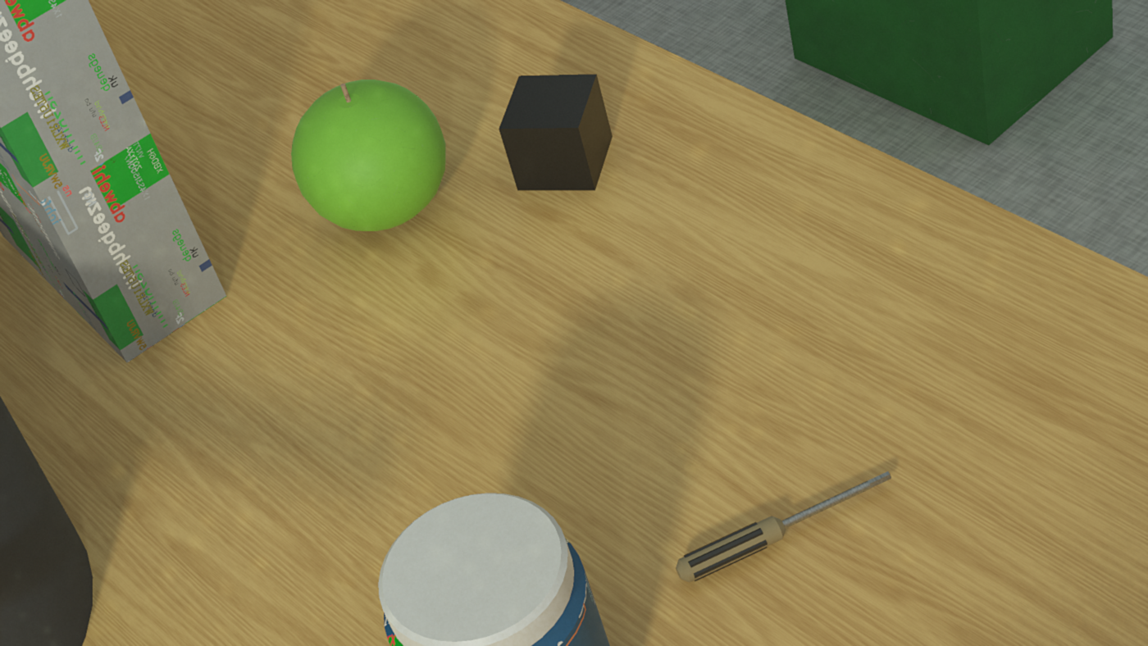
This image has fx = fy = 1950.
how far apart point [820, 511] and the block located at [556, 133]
26.3 centimetres

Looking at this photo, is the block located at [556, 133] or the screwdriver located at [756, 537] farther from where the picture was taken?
The block

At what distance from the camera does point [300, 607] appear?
84.8 centimetres

